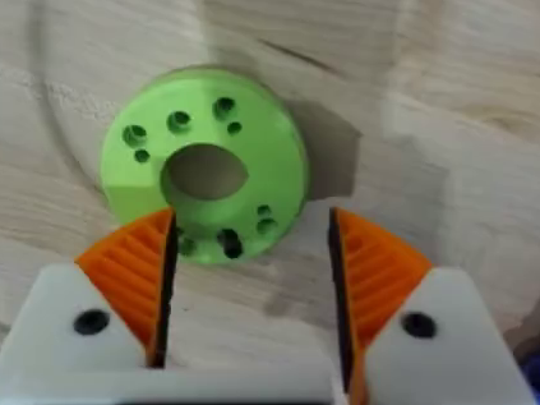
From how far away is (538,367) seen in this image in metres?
0.260

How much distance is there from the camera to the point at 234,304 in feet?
0.845

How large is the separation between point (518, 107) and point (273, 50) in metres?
0.107

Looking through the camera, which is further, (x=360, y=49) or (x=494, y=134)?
(x=494, y=134)

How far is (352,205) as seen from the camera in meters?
0.227

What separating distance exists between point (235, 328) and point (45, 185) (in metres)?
0.129

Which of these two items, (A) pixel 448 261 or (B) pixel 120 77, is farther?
(A) pixel 448 261

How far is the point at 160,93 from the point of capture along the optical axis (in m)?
0.176

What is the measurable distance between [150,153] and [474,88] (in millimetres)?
137

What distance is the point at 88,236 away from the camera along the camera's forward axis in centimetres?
23.3

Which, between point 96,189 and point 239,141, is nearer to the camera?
point 239,141

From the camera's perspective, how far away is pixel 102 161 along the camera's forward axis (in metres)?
0.190

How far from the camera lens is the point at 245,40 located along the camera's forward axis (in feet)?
0.612

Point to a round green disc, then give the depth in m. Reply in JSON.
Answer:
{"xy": [206, 169], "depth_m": 0.212}

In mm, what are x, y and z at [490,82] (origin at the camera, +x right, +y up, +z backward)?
(91, 50, -199)

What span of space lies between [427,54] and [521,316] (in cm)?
16.2

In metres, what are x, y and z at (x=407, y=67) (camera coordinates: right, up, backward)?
(0.056, 0.055, -0.194)

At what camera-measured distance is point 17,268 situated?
0.795ft
